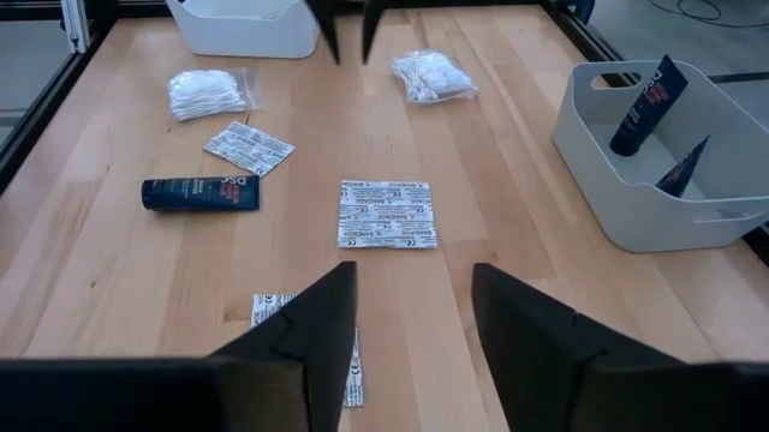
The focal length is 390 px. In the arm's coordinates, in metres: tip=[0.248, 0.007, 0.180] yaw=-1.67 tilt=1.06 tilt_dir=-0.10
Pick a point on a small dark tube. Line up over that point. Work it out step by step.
Small dark tube: at (198, 193)
Going straight down, the gripper lands: below the picture
Gap right in the picture ≈ -0.183 m
Gap up in the picture ≈ 0.195 m
Picture right, in the arm's axes = (cos(yaw), sin(yaw)) = (cos(-1.67), sin(-1.67)) = (-0.099, -0.995)
Picture up, in the arm's axes = (-sin(yaw), cos(yaw)) = (0.995, -0.099)
Move = gap right * picture right + gap up * picture up = -0.183 * (-0.099, -0.995) + 0.195 * (0.995, -0.099) = (0.212, 0.163) m
New position = tip + move = (0.248, 0.007) + (0.212, 0.163) = (0.460, 0.170) m
Length of the move = sqrt(0.212^2 + 0.163^2) = 0.267 m
Lined up already (within 0.02 m)? 0.267 >= 0.02, so no
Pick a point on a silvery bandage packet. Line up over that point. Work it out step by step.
Silvery bandage packet: at (252, 149)
Going straight down, the gripper lands: below the picture
Gap right in the picture ≈ -0.153 m
Gap up in the picture ≈ 0.278 m
Picture right, in the arm's axes = (cos(yaw), sin(yaw)) = (cos(-1.67), sin(-1.67)) = (-0.099, -0.995)
Picture up, in the arm's axes = (-sin(yaw), cos(yaw)) = (0.995, -0.099)
Move = gap right * picture right + gap up * picture up = -0.153 * (-0.099, -0.995) + 0.278 * (0.995, -0.099) = (0.292, 0.125) m
New position = tip + move = (0.248, 0.007) + (0.292, 0.125) = (0.540, 0.132) m
Length of the move = sqrt(0.292^2 + 0.125^2) = 0.318 m
Lined up already (within 0.02 m)? 0.318 >= 0.02, so no
